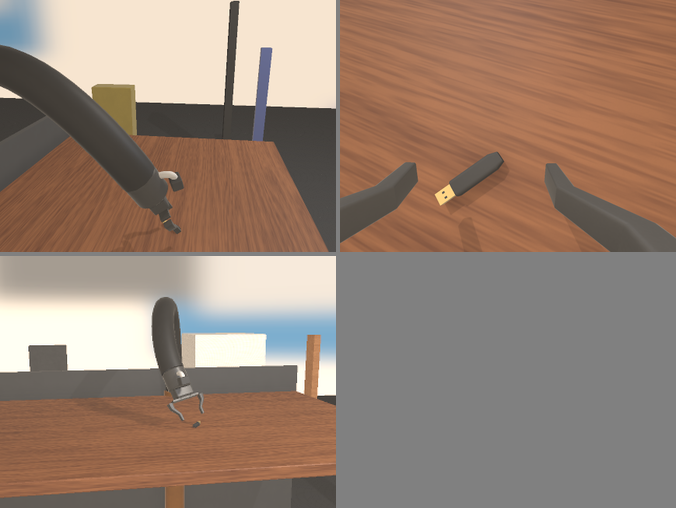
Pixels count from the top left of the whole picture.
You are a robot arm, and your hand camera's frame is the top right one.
- If you measured straight from the plug at (470, 177) to the point at (615, 48) with a ruler, what would you get in inches?
- 5.5 inches
- If you measured straight from the point at (471, 112) to the point at (436, 110) with a ruler, what would you get in inches?
- 1.1 inches
- If you measured straight from the point at (478, 102) to the point at (347, 71) with a ruler, what would you get in inches?
- 5.1 inches
- If you measured straight from the point at (356, 13) to the point at (499, 40) with a ruler, what would you get in inches?
- 6.0 inches
